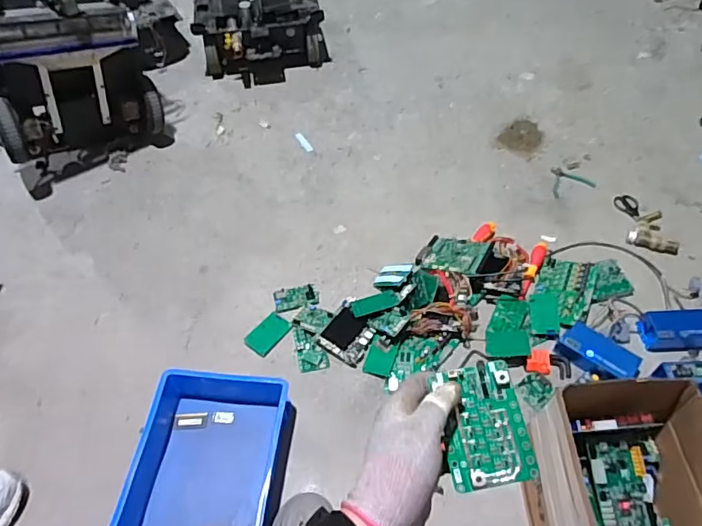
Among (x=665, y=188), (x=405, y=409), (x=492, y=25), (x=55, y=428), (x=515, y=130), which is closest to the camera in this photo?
(x=405, y=409)

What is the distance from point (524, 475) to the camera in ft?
1.431

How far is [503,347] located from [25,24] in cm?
137.3

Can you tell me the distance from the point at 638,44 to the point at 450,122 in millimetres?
838

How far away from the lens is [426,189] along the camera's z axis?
57.82 inches

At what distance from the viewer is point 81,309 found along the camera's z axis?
125.8 cm

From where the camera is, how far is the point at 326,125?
1.667m

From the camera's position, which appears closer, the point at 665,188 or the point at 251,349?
the point at 251,349

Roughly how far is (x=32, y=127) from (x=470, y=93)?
1327mm

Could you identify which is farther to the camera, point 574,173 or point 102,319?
point 574,173

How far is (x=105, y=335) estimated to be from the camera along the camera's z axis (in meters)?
1.211

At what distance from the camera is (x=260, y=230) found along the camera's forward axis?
4.528 feet

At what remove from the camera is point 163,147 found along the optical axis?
1647mm

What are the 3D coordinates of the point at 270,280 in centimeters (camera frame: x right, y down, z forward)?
(-19.8, 4.2, 129.3)

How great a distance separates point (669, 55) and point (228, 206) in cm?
158.2

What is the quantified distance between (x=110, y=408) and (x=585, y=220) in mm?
1223

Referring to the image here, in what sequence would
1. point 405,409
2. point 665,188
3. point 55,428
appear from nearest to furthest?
point 405,409 → point 55,428 → point 665,188

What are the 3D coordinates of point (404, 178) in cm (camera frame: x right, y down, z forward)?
(15.4, -24.1, 149.1)

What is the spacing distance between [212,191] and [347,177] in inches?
15.13

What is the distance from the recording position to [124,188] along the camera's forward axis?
1.520 m

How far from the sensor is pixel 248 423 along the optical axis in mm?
1052

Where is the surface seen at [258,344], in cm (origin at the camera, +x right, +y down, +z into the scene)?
(-20.7, 18.1, 116.6)

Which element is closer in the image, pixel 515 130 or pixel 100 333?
pixel 100 333
